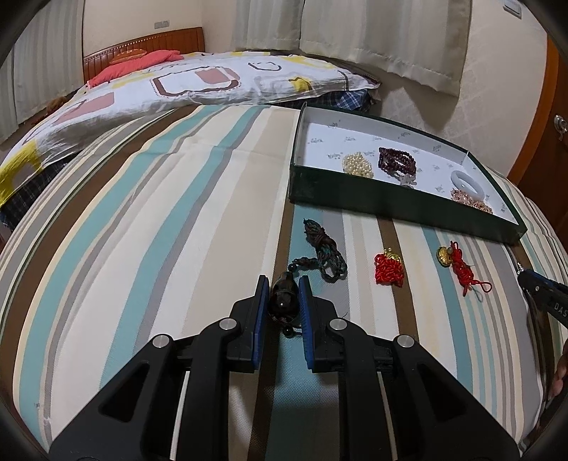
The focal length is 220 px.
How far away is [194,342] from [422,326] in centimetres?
13.6

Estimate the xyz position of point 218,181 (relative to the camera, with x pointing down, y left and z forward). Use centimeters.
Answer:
(-4.5, 6.2, 19.7)

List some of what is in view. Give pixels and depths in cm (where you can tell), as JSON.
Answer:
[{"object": "dark carved pendant", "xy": [280, 300], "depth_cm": 10.7}, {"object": "wooden headboard", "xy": [159, 44]}, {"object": "patterned quilt", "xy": [199, 84], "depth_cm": 47.5}, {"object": "red pillow", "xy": [135, 65]}]

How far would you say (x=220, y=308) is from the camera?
11.7cm

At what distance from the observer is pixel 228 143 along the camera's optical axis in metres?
0.25

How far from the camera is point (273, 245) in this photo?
15.2cm

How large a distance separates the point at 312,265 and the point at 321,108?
0.27 meters

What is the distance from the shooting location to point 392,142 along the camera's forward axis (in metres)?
0.31

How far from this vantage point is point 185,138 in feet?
0.84

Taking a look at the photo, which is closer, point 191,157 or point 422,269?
point 422,269

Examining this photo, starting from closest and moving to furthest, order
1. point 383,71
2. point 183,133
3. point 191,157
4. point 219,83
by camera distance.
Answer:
point 191,157
point 183,133
point 219,83
point 383,71

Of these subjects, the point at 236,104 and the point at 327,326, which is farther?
the point at 236,104

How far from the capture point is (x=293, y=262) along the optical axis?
0.463 feet

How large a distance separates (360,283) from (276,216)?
3.20 inches

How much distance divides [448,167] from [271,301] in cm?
36.9

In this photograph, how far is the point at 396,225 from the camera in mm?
178

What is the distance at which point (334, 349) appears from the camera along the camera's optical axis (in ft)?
0.21

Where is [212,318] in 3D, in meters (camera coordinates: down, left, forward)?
(0.052, 0.041, 0.112)
